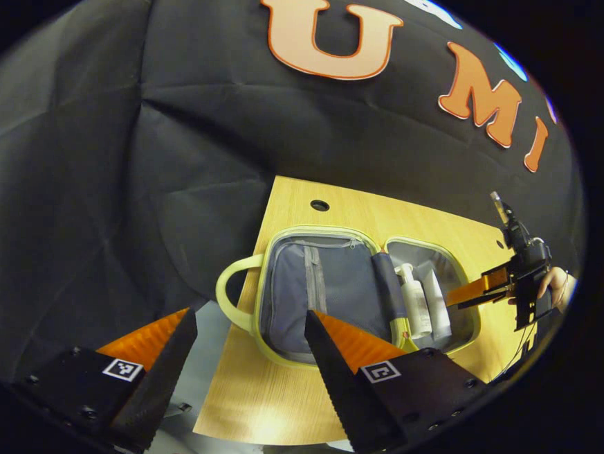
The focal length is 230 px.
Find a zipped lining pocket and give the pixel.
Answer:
(319, 291)

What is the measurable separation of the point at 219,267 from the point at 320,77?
87.5 centimetres

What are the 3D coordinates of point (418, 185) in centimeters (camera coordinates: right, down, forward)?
(39.9, -15.1, 65.8)

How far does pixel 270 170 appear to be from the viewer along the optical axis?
697mm

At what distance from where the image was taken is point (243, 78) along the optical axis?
1.421 ft

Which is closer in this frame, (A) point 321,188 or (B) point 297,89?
(B) point 297,89

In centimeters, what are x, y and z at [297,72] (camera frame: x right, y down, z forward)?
(1.8, -42.2, 41.6)

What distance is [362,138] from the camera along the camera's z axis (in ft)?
1.839

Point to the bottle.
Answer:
[413, 303]

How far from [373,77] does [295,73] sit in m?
0.193

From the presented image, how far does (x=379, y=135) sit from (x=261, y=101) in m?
0.335

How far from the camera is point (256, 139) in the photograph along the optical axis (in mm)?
604

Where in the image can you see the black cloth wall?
(156, 145)

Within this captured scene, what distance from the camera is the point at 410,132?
50.9 cm

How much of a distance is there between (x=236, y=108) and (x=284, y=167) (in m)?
0.262

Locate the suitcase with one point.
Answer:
[260,305]

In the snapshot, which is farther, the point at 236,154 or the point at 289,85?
the point at 236,154

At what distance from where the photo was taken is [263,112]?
20.71 inches

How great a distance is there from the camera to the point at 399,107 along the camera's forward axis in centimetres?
45.4

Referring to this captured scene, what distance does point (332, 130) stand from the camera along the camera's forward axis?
55.6 centimetres
